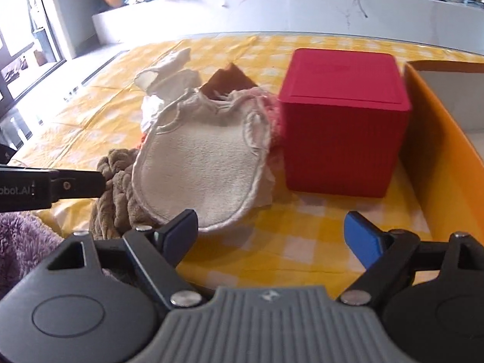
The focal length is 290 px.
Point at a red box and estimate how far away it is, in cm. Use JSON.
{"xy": [341, 126], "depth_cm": 23.7}
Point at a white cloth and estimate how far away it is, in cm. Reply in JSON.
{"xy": [164, 75], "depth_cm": 32.3}
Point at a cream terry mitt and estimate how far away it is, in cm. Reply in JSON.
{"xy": [199, 164], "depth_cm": 26.0}
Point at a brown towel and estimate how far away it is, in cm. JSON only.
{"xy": [116, 191], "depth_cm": 25.2}
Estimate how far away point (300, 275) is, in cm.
23.4
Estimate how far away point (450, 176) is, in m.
0.212
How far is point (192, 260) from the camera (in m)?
0.254
